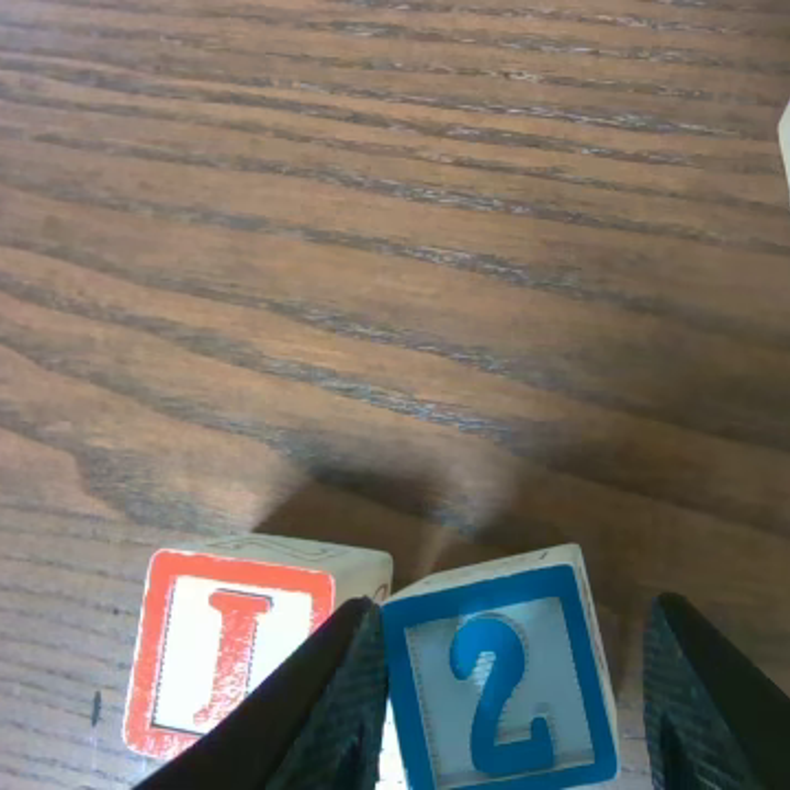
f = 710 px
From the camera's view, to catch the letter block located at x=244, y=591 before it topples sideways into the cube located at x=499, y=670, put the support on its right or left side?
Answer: right
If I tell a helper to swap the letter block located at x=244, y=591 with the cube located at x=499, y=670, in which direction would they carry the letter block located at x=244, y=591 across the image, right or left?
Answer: right
